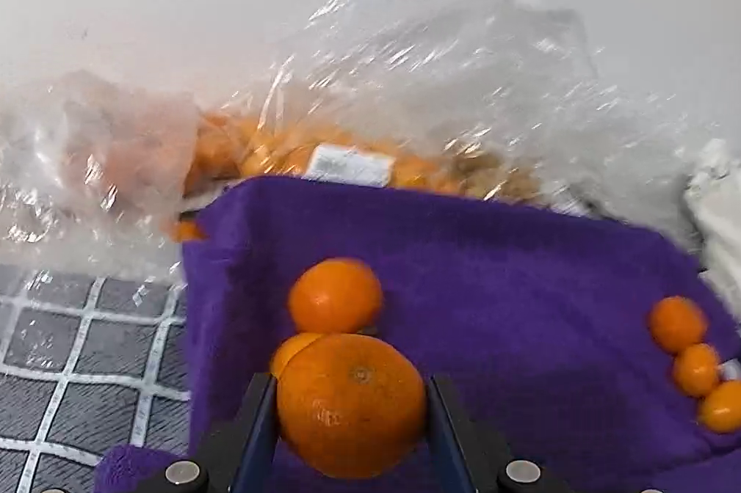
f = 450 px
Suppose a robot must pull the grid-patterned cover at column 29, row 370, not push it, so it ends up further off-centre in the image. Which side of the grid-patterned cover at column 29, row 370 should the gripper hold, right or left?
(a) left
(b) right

a

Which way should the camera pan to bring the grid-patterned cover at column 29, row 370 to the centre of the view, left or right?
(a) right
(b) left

b

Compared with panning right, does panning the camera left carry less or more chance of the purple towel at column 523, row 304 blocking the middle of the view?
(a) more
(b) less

b

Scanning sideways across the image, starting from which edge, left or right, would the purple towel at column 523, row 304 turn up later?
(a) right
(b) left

b

